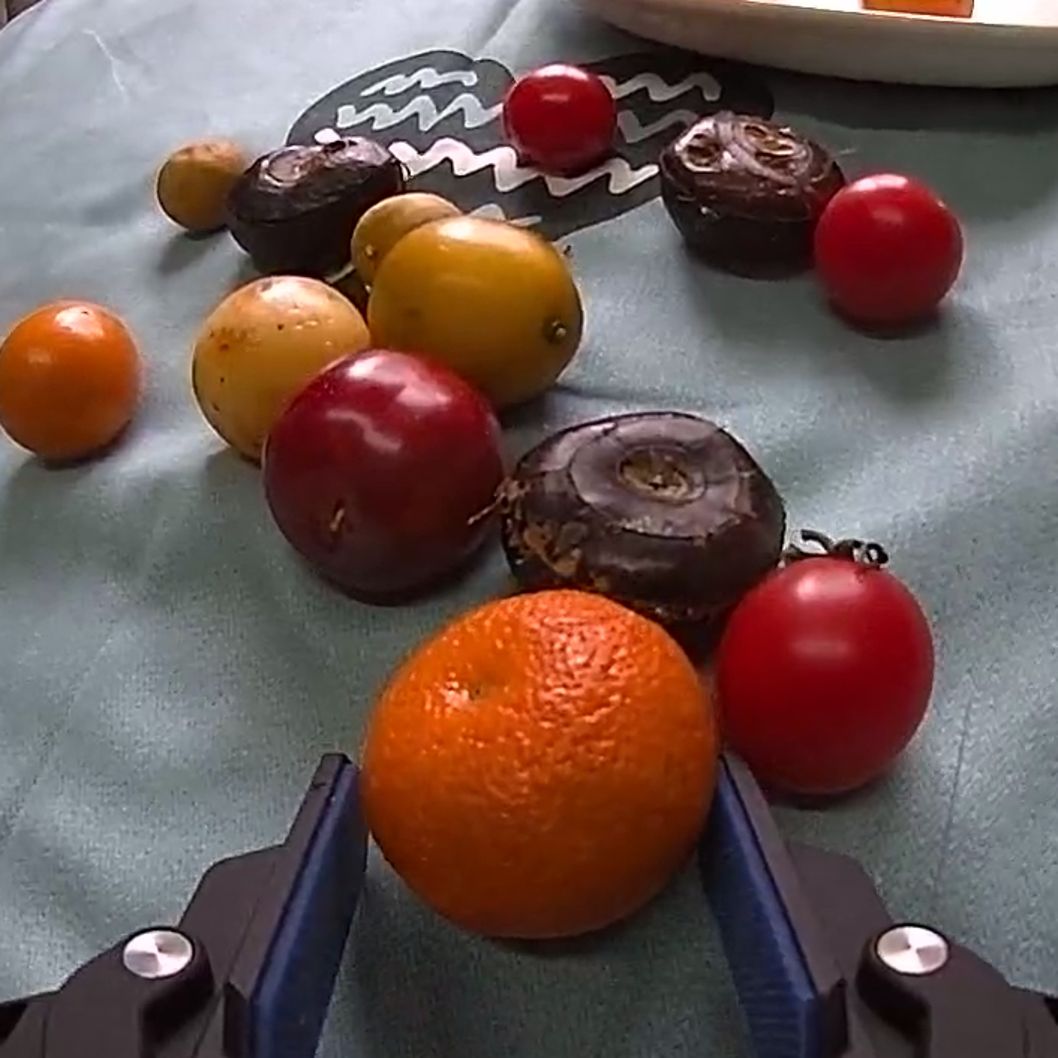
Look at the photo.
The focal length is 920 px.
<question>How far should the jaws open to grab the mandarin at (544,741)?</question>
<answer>4.3 centimeters.</answer>
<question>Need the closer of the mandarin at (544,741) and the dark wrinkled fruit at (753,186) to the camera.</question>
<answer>The mandarin.</answer>
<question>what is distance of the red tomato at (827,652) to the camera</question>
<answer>11.1 centimeters.</answer>
